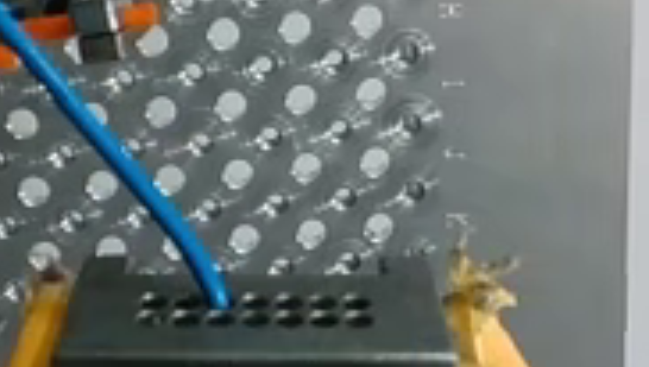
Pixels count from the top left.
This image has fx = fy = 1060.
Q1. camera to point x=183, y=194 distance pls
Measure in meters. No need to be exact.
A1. 0.31 meters.

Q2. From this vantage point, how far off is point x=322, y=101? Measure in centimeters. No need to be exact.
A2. 31 centimeters.

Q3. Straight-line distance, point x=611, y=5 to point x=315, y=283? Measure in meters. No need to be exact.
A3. 0.21 meters.

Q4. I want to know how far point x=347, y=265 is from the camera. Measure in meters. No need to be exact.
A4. 0.32 meters.

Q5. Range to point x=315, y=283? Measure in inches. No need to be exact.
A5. 5 inches.

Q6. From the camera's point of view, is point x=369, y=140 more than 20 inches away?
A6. No.

